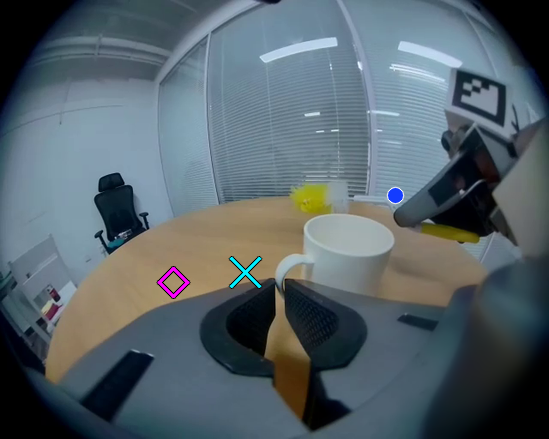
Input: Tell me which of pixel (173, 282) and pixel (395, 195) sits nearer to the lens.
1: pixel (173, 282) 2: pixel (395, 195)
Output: 1
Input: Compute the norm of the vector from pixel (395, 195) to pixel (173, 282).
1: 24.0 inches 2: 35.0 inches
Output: 2
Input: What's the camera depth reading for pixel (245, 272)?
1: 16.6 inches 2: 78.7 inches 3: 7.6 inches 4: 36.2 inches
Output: 3
